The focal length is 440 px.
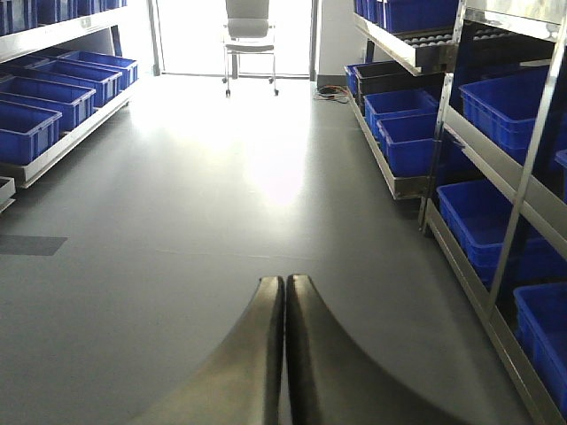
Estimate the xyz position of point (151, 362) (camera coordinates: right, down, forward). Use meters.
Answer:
(-0.384, 0.484, 1.299)

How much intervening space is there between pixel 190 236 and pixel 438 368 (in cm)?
112.6

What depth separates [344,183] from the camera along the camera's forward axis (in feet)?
8.05

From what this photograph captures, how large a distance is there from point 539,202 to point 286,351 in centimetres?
111.9

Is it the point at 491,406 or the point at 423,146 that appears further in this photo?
the point at 423,146

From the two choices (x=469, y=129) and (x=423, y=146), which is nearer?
(x=469, y=129)

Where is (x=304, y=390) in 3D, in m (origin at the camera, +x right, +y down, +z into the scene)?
(0.004, 0.031, 0.071)

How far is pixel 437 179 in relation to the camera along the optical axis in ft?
6.02

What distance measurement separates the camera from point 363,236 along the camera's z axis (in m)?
1.94

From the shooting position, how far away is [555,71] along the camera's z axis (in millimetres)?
988

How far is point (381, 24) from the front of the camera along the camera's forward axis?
2353 millimetres

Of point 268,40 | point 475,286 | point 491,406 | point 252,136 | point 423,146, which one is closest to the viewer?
point 491,406

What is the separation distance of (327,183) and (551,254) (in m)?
1.34

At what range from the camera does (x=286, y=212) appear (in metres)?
2.15

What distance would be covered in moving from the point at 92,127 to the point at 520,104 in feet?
7.73

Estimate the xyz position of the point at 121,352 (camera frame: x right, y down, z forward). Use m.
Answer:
(-0.485, 0.467, 1.334)

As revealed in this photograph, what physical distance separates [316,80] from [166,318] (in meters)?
3.58

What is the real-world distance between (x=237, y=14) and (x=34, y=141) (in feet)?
9.37

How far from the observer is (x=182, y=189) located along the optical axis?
235.7 centimetres

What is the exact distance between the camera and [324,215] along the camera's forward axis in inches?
83.63

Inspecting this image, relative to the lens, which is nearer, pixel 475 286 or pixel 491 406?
pixel 491 406

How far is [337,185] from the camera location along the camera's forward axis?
243.2 centimetres

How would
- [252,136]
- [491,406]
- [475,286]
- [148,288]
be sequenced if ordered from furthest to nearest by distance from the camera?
1. [252,136]
2. [148,288]
3. [475,286]
4. [491,406]
